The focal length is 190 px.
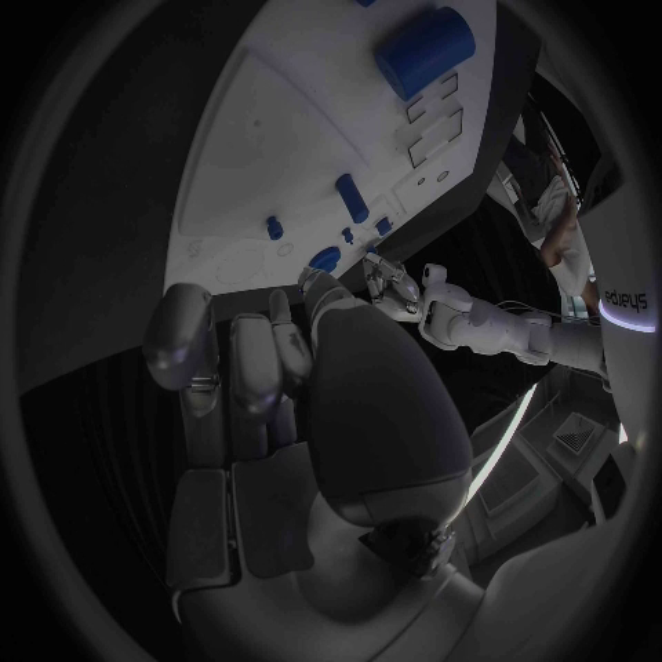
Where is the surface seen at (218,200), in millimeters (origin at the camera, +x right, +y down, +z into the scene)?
(-75, -72, 104)

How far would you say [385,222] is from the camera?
28.0cm

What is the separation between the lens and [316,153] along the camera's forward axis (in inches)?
4.52

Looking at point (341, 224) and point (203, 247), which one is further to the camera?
point (341, 224)

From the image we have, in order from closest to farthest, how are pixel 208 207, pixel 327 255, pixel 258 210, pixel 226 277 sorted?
pixel 208 207 → pixel 258 210 → pixel 226 277 → pixel 327 255

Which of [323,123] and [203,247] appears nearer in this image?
[323,123]

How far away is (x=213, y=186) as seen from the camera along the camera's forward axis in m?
0.093

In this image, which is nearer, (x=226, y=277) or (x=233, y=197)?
(x=233, y=197)

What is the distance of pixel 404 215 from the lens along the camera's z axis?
31.4 cm

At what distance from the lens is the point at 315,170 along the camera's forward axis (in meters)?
0.128

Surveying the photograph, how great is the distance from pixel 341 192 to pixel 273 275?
0.166 metres

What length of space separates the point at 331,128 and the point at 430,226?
0.506m

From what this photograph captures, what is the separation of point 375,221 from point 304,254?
12.4 cm

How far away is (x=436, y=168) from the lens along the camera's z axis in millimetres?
199

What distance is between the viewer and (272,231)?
0.492 ft

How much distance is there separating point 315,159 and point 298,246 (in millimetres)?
133

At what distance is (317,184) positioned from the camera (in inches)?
5.64

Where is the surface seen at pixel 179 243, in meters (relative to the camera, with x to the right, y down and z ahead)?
(-0.128, -0.061, 0.125)

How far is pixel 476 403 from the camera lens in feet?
3.059

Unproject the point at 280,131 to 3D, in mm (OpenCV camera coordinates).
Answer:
(-28, -98, 86)

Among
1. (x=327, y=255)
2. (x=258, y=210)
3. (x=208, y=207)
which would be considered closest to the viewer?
(x=208, y=207)

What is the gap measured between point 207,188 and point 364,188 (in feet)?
0.575

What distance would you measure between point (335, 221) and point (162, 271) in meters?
0.216
